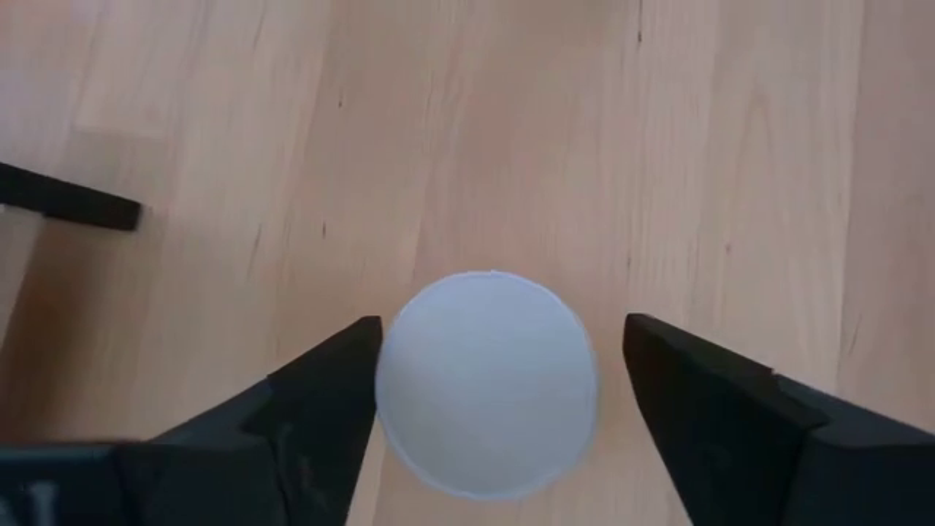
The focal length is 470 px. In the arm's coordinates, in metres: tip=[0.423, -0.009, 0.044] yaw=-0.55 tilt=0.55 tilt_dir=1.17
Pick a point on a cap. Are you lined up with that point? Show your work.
Cap: pixel (485, 383)
Spot straight below the gripper: (513, 343)
Error right in the picture ≈ -0.006 m
Error up in the picture ≈ -0.008 m
Picture right, in the arm's axes = (cos(yaw), sin(yaw)) = (cos(-0.55), sin(-0.55)) = (0.853, -0.523)
Picture up, in the arm's axes = (-sin(yaw), cos(yaw)) = (0.523, 0.853)
Move = error right * picture right + error up * picture up = -0.006 * (0.853, -0.523) + (-0.008) * (0.523, 0.853) = (-0.009, -0.004) m
Target = tip + move = (0.423, -0.009) + (-0.009, -0.004) = (0.414, -0.013) m
Distance to move = sqrt((-0.009)^2 + (-0.004)^2) = 0.010 m
Lined up (within 0.02 m)? 0.010 < 0.02, so yes
